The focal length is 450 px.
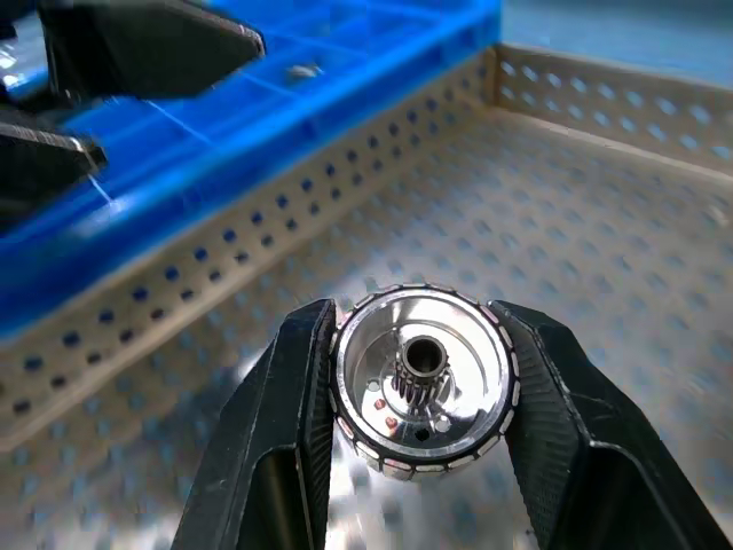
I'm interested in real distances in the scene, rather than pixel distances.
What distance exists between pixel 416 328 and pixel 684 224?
17.4 cm

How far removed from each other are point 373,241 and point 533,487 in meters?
0.164

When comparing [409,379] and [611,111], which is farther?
[611,111]

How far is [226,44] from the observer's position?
0.121 m

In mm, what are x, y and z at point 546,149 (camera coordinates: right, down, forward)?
(104, -71, 251)

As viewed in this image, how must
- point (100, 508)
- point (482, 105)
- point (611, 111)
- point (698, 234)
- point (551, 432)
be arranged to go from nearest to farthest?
point (551, 432) → point (100, 508) → point (698, 234) → point (611, 111) → point (482, 105)

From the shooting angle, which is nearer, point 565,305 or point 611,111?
point 565,305

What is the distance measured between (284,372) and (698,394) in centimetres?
15.0

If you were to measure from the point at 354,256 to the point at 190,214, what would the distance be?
0.254 ft

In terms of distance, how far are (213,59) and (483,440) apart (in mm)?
117

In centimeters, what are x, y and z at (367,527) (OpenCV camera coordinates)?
(0.2, 7.9, 14.1)

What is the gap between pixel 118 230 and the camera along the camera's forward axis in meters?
0.175

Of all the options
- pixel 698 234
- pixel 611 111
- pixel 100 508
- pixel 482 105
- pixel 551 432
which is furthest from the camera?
pixel 482 105

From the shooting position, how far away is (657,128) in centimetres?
22.3

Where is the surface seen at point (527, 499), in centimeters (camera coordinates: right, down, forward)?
(2.8, 3.8, 7.6)

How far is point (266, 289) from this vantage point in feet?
0.715

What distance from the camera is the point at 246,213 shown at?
0.687 ft

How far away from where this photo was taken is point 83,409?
7.37 inches

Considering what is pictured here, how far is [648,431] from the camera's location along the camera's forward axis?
61mm

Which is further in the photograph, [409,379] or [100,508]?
[100,508]

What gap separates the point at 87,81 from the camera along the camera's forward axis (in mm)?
130

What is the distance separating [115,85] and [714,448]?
0.693ft

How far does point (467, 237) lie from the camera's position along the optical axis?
21.8 cm
